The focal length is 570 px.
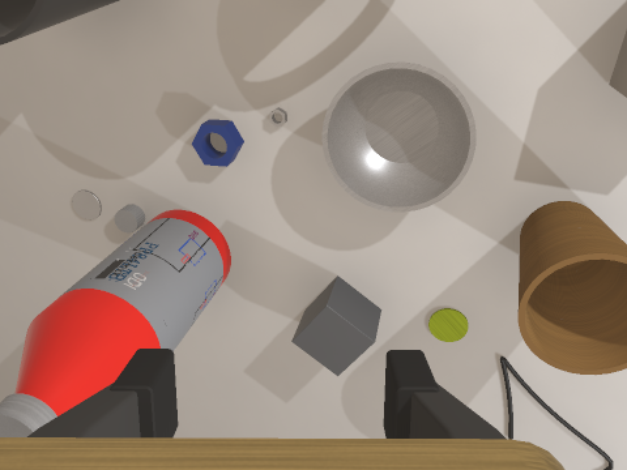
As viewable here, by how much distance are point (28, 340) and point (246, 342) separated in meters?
0.173

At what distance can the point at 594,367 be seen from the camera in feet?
0.890

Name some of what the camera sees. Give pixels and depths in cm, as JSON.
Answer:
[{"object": "nut", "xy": [273, 120], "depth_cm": 34.1}, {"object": "cup", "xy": [587, 295], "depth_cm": 31.4}, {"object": "block", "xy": [337, 327], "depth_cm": 35.2}, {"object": "coin", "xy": [448, 325], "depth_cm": 37.7}, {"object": "bottle", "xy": [114, 319], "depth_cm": 27.7}, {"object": "bowl", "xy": [399, 137], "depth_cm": 32.9}]

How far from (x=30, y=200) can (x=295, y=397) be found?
0.243 meters

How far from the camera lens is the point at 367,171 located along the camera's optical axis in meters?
0.333

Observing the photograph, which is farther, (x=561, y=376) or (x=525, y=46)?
(x=561, y=376)

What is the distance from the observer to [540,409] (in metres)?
0.391

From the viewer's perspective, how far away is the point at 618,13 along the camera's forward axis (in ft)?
0.926

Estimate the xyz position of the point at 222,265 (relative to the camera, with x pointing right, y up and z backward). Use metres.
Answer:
(-0.061, -0.020, -0.379)

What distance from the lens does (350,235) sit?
0.367 m

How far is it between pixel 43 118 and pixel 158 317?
0.574 feet

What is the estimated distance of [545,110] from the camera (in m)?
0.309

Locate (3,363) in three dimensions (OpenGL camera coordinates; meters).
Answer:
(-0.266, -0.111, -0.490)

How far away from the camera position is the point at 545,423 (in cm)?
39.5

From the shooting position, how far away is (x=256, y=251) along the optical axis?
38.7cm

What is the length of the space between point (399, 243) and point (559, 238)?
109 millimetres
